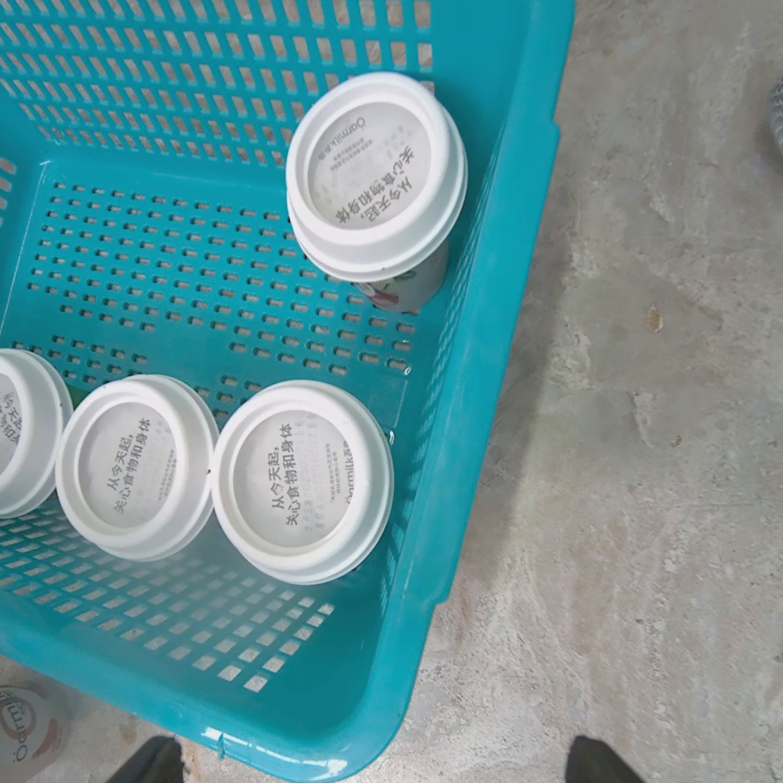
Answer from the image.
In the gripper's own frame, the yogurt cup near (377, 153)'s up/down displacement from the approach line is 10.1 cm up.
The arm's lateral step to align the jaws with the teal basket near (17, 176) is 23.1 cm to the left.
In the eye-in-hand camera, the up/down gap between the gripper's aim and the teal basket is 9.7 cm up.
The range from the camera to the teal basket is 32.8 cm.
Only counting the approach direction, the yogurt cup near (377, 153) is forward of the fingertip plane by 17.6 cm.
